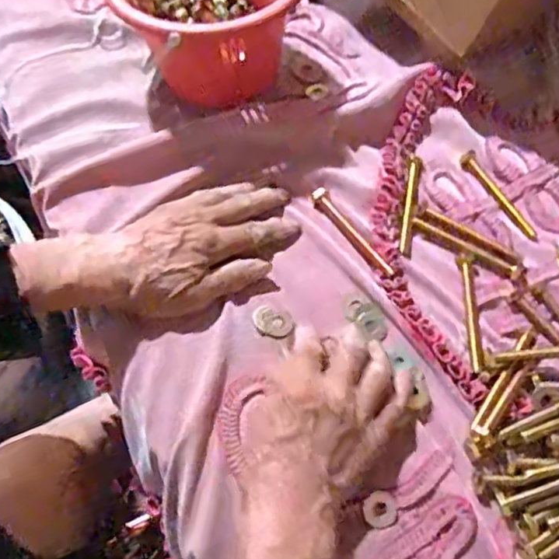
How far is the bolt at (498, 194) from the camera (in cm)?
57.3
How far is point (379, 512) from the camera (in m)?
0.43
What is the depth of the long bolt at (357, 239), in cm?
53.8
